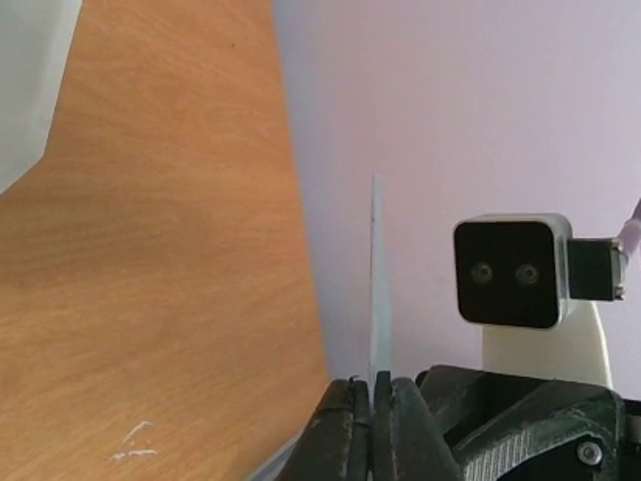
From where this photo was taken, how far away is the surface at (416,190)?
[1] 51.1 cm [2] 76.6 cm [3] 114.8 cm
[2]

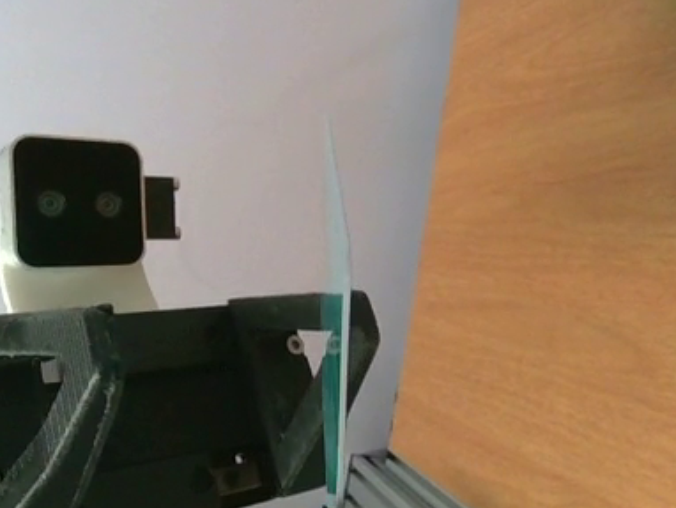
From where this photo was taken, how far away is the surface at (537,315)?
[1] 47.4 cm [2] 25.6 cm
[1]

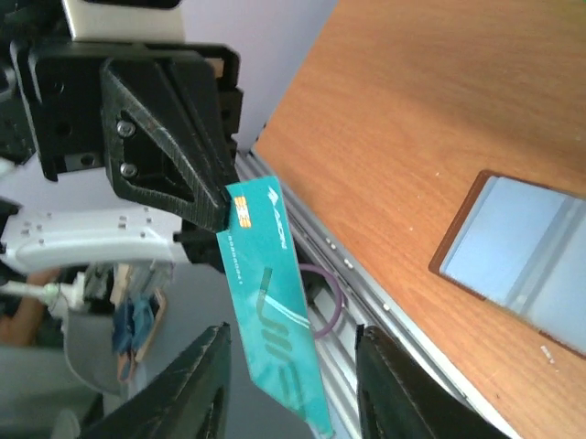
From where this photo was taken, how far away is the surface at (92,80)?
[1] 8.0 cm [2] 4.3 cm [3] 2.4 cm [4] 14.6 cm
[4]

